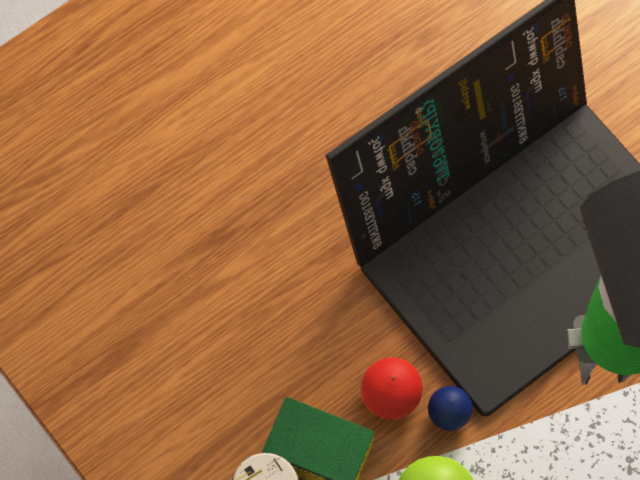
What's the depth to the ball seen at (x=450, y=408) in centimeters? Roughly is fine. Spell it out.

Two hundred four centimetres.

Checking: how far is the laptop seen at (x=486, y=205) from my camera right now in centimeters? Roughly is fine. Spell it out.

Two hundred sixteen centimetres.

Report the depth value at the spot at pixel (x=130, y=305). Report lengths in centimeters. Roughly is fine. Spell it out.

Two hundred thirteen centimetres.

Can you tell if the spot at pixel (x=421, y=444) is more than 90 centimetres away from the camera?

Yes.

At what distance from the camera does the sponge seen at (x=318, y=442) appear in centimeters? Roughly is fine. Spell it out.

Two hundred three centimetres.

depth of the spot at pixel (x=431, y=248)
Report lengths in centimeters. Roughly is fine. Spell it out.

Two hundred fourteen centimetres.

